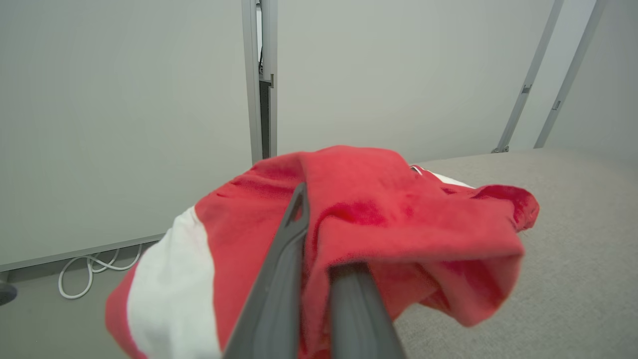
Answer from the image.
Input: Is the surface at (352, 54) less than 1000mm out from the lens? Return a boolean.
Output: true
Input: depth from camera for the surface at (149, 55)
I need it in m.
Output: approximately 0.488m
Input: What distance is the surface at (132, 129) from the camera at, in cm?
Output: approximately 53.6cm
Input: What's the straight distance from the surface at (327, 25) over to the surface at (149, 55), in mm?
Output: approximately 405mm
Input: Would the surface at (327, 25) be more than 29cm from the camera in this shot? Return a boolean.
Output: true
